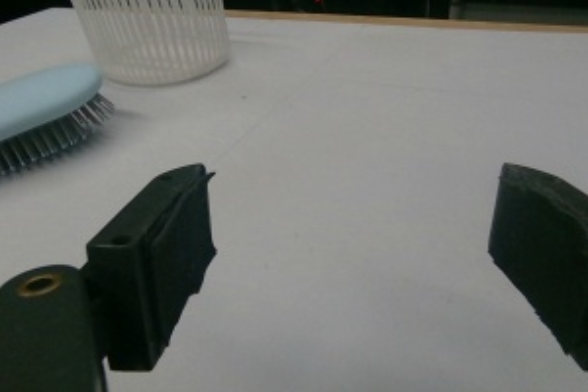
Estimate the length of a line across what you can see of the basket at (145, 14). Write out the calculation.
Physical span ~ 11.7 cm
Endpoints: (80, 25), (221, 3)
Span in the image = sqrt((221 - 80)**2 + (25 - 3)**2) = 143 px
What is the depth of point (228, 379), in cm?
14.6
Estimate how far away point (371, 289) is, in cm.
17.3
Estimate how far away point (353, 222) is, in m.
0.21
